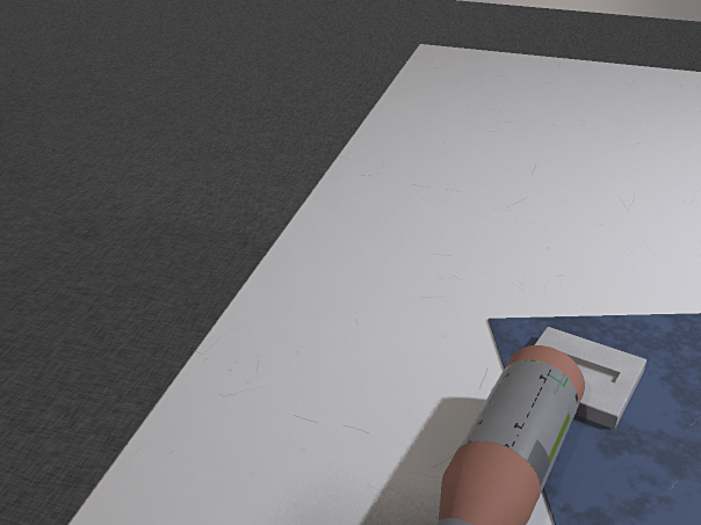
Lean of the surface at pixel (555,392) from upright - 57°
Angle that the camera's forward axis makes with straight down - 58°
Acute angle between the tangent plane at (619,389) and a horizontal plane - 1°
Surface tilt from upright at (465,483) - 61°
